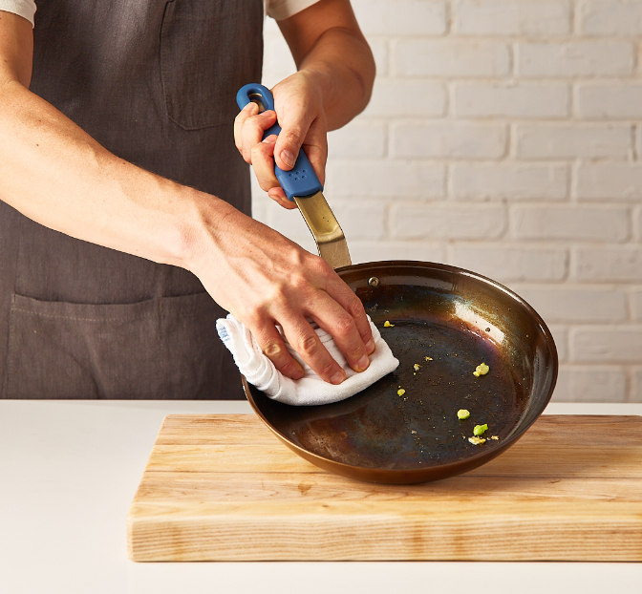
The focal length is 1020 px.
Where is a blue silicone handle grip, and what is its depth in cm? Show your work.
Pixel: (302, 165)
Edge pixels: (248, 84), (308, 195)
Size in pixels = sqrt((308 - 248)^2 + (195 - 84)^2) = 126 px
True size ≈ 11.1 cm
Depth = focal length * true size / size in pixels = 1020 * 11.1 / 126 = 89.9 cm
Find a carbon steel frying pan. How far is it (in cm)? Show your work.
Pixel: (440, 380)
Edge pixels: (237, 96), (495, 455)
Size in pixels = sqrt((495 - 237)^2 + (455 - 96)^2) = 442 px
True size ≈ 36.4 cm
Depth = focal length * true size / size in pixels = 1020 * 36.4 / 442 = 84.0 cm
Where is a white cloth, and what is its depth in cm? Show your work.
Pixel: (310, 379)
Edge pixels: (231, 352), (394, 370)
Size in pixels = sqrt((394 - 231)^2 + (370 - 352)^2) = 164 px
True size ≈ 12.9 cm
Depth = focal length * true size / size in pixels = 1020 * 12.9 / 164 = 80.2 cm
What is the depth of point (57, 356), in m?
1.091
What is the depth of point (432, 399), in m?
0.835
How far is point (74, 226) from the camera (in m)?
0.810
